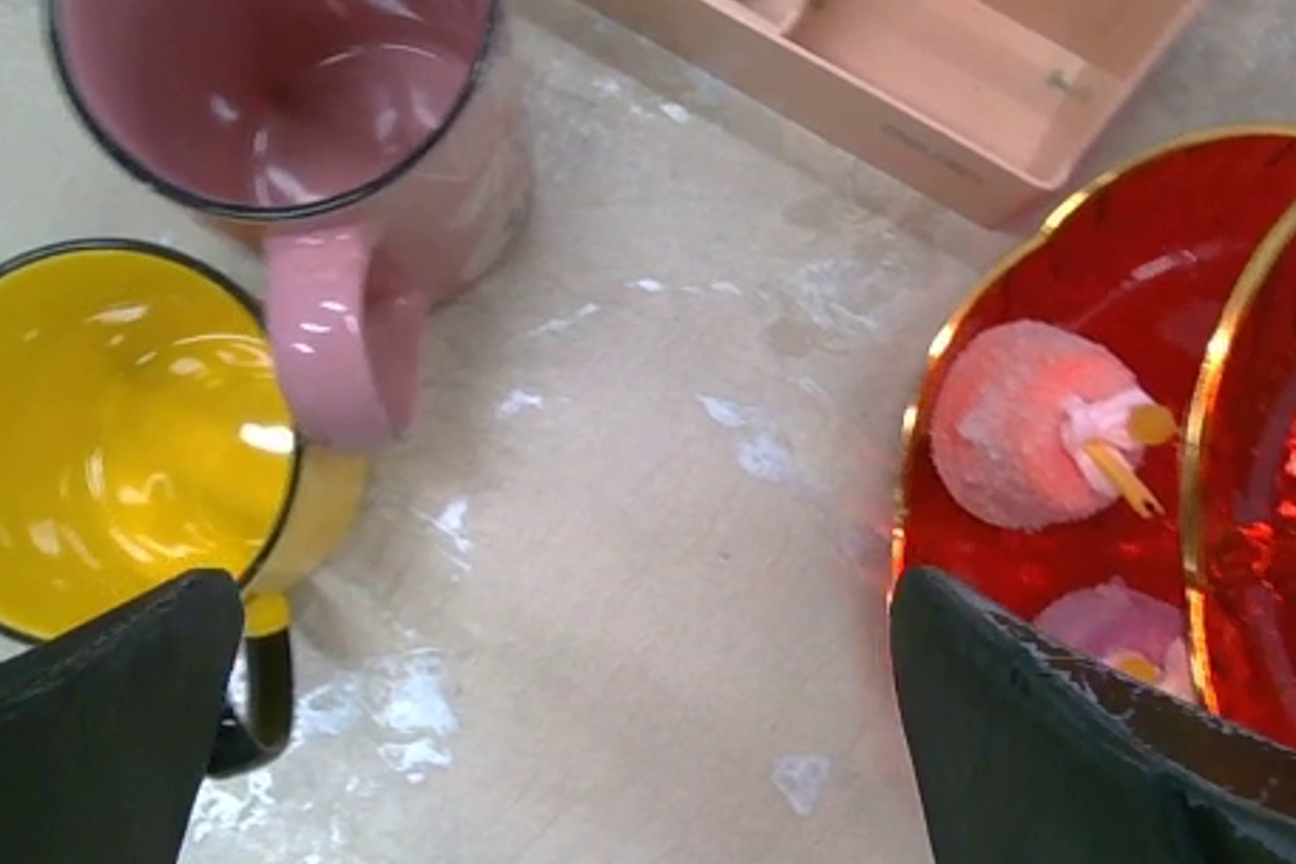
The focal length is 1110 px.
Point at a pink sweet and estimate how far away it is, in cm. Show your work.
Position in the image: (1035, 385)
Edge pixels: (989, 524), (1082, 338)
Span in the image = √((1082 - 989)² + (524 - 338)²) = 208 px
Actual span ≈ 5.5 cm
Depth = focal length × actual span / span in the image = 1110 × 5.5 / 208 = 29.4 cm
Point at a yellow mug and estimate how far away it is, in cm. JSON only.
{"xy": [92, 447], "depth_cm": 30.2}
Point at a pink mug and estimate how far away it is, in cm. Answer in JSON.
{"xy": [277, 27], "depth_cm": 28.3}
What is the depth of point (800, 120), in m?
0.327
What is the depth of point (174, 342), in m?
0.306
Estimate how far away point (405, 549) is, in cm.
31.6
